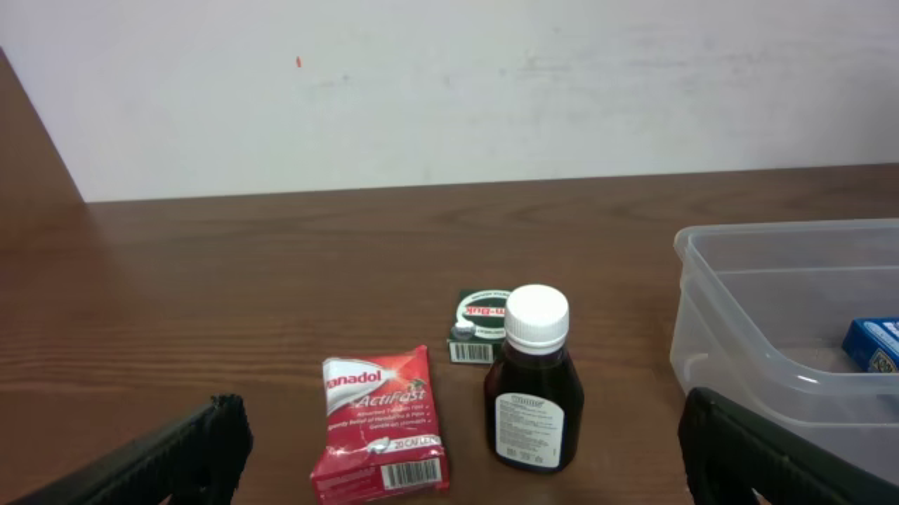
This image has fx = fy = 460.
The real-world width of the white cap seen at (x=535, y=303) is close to 29 millimeters.
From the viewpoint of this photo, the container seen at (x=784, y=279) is 299 millimeters away.
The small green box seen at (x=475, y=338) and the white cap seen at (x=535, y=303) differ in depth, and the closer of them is the white cap.
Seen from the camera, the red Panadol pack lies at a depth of 237 millimeters.
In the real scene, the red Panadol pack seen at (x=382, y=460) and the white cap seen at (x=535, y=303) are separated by 115 millimeters, point to point.
